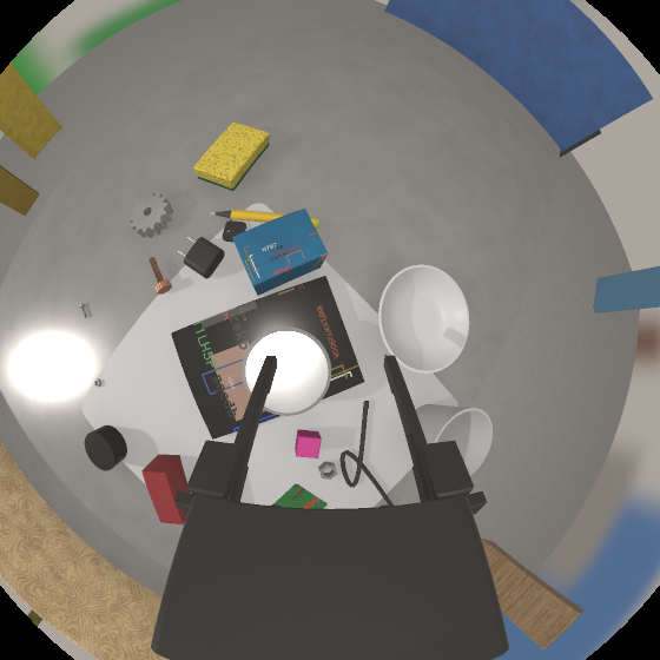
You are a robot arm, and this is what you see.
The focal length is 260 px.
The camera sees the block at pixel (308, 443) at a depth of 0.256 meters.
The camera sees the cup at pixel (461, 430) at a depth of 0.280 meters.
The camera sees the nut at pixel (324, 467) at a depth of 0.272 meters.
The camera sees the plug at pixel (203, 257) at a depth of 0.244 meters.
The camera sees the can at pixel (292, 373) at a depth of 0.235 meters.
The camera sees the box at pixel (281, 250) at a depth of 0.231 meters.
